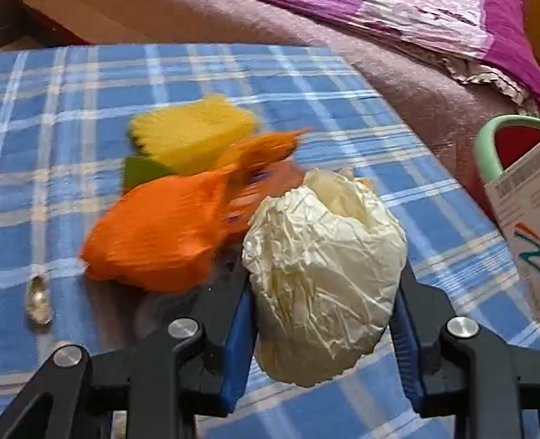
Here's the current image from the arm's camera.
Work out how far the surface at 295,286 is from the camera's viewpoint. 0.098 m
Which has the larger distance to the camera, the surface at 120,434 or the surface at 5,80? The surface at 5,80
What depth would a depth sensor at the camera report for the surface at 176,213? 0.189 m
How far is the surface at 176,213 from the surface at 120,434? 0.112 m
distance camera the surface at 375,0 0.764 m
Depth of the surface at 428,383 from the viewer? 0.069 m
Distance between the surface at 295,286 and the surface at 375,0 please 0.860 m
Range to the surface at 356,421? 0.191 m
